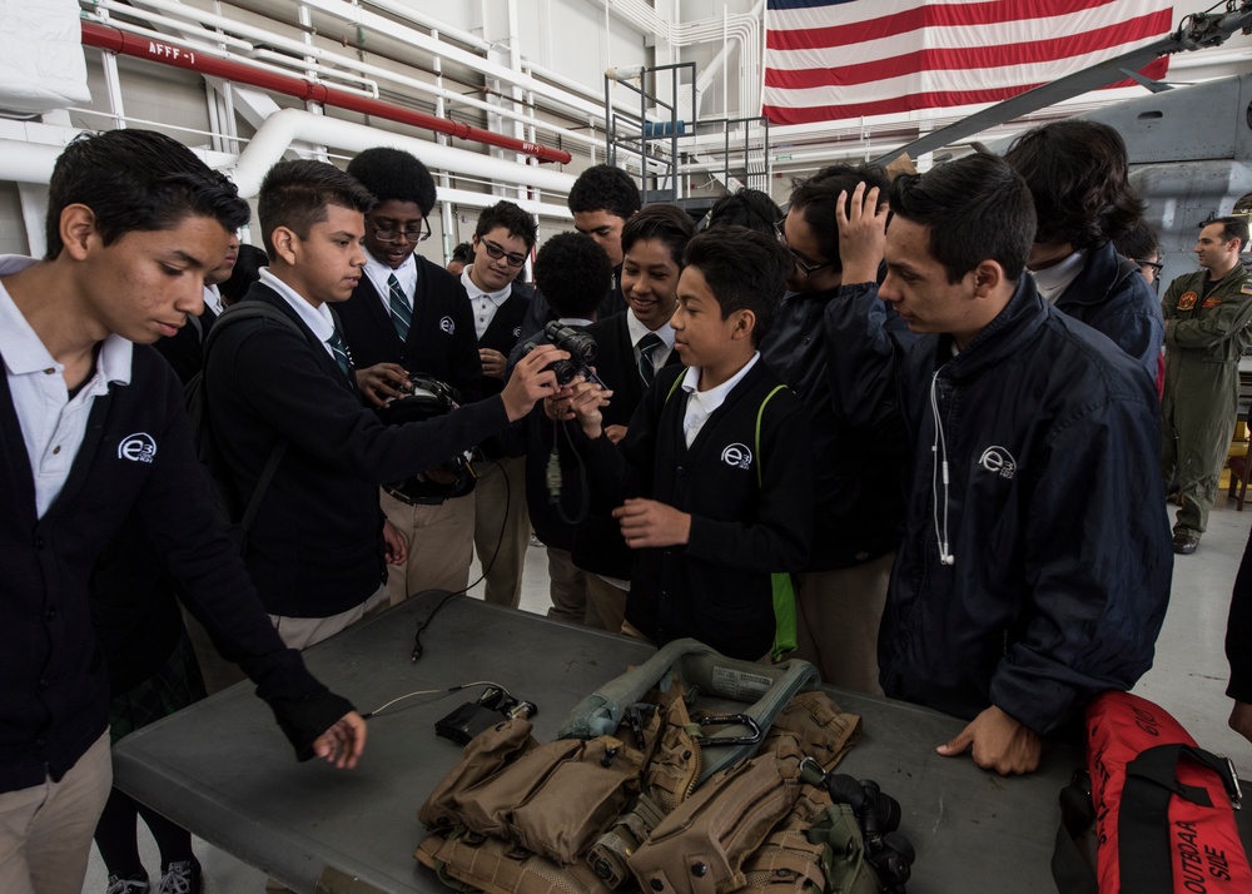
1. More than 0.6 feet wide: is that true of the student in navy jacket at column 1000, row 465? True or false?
true
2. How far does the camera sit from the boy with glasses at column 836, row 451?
approx. 5.7 feet
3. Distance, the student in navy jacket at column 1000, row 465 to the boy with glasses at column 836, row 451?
approx. 1.6 feet
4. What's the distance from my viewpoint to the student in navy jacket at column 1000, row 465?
approx. 4.2 feet
